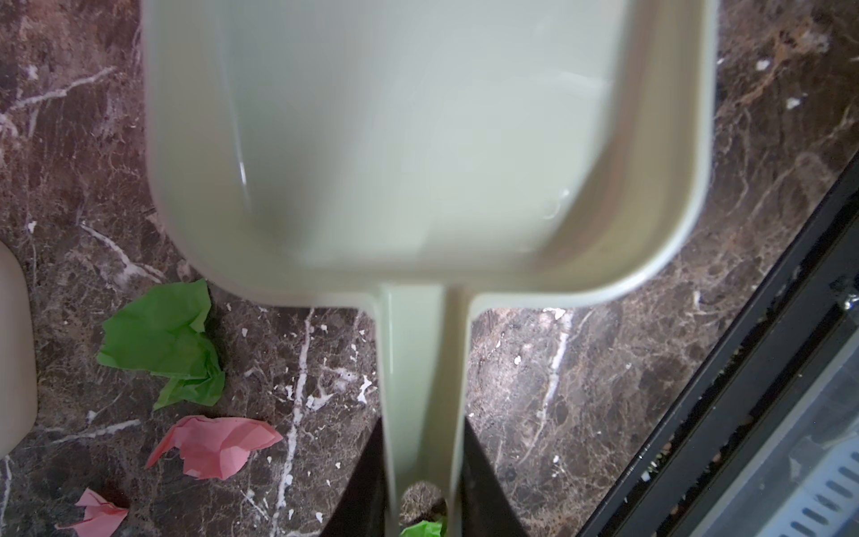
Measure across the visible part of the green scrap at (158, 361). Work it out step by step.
Actual span ≈ 7.1 cm
Opposite edges: (146, 293), (167, 404)
Span in the image = √((167 - 146)² + (404 - 293)²) = 113 px
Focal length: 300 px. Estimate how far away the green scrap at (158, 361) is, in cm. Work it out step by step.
Distance = focal length × actual span / span in the image = 300 × 7.1 / 113 = 18.8 cm
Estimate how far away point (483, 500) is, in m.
0.064
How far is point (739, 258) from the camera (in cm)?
18.1
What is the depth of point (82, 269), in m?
0.224
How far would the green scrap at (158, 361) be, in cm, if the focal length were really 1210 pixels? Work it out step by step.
Distance = focal length × actual span / span in the image = 1210 × 7.1 / 113 = 76.0 cm
